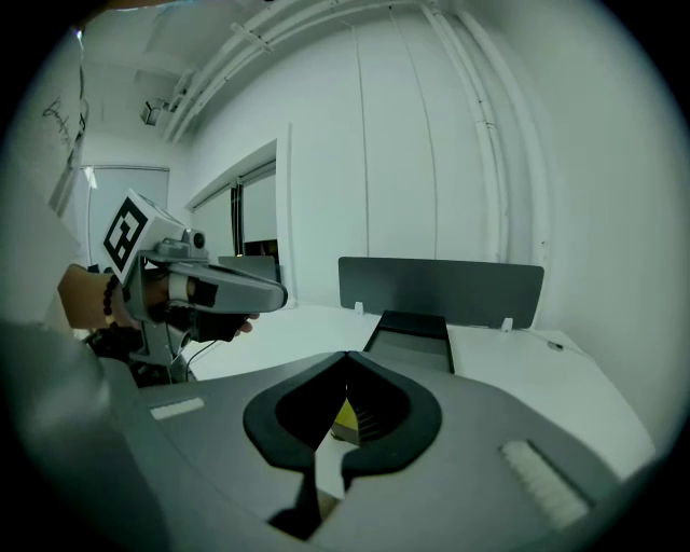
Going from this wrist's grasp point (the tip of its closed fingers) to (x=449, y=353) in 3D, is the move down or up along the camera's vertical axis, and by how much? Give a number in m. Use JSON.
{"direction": "down", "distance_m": 0.139}

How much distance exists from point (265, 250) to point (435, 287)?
1.287m

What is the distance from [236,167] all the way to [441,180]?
1546 mm

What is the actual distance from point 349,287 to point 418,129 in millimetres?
781

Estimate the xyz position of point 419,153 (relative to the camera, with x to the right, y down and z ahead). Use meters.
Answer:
(0.317, -0.520, 0.579)

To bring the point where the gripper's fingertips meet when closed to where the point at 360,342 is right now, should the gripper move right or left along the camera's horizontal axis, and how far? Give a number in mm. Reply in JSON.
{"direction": "right", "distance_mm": 52}

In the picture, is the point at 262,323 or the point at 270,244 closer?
the point at 262,323

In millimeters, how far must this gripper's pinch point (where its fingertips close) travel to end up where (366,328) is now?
518

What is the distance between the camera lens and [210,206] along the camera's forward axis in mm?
1590

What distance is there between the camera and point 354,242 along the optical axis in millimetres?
784

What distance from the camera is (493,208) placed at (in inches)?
17.21

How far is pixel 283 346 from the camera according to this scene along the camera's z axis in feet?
1.591

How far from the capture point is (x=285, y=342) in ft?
1.674

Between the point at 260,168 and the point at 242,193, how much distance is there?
34.2 cm

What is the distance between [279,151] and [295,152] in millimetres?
131

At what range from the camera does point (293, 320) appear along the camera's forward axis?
666mm

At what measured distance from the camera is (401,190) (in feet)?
2.126

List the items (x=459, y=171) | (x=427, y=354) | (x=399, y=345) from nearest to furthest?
(x=427, y=354), (x=399, y=345), (x=459, y=171)

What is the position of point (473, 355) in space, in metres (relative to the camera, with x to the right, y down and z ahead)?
(0.379, 0.244, 0.384)

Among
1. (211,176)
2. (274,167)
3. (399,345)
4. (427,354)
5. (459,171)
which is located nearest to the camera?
(427,354)

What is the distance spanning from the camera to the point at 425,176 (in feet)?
1.949

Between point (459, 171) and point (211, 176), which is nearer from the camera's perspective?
point (459, 171)

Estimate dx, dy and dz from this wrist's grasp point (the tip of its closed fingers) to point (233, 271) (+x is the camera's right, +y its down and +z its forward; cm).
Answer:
(-12.2, -5.6, 5.8)

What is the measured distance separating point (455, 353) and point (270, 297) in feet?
1.732

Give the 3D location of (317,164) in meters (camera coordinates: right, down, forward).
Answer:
(-0.159, -0.591, 0.780)

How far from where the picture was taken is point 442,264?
523mm
